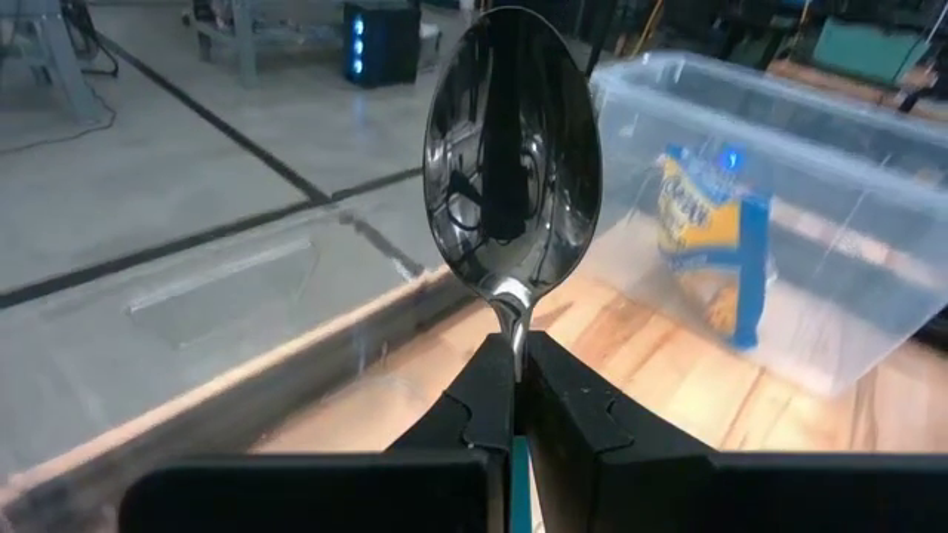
Can you estimate how wide the blue-yellow packet actually is in cm? A rough figure will do. Spell it out.
seven centimetres

